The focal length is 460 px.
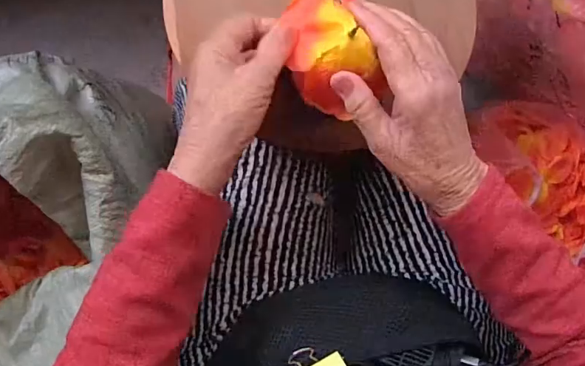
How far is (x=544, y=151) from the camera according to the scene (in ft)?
2.003

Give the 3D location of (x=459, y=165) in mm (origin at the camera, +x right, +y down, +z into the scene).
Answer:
(112, -10, 290)

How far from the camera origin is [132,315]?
262mm

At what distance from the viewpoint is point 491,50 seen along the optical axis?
2.046 ft

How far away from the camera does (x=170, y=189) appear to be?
272 millimetres

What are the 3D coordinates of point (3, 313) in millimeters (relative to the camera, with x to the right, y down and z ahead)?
(-378, 179, 495)

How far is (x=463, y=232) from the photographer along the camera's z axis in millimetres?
302

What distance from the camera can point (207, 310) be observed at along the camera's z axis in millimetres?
377

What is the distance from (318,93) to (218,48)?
0.074 meters

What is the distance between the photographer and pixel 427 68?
278 mm

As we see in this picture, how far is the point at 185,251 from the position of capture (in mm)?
276

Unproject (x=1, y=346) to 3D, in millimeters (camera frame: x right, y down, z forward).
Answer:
(-364, 214, 462)

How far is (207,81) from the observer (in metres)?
0.279
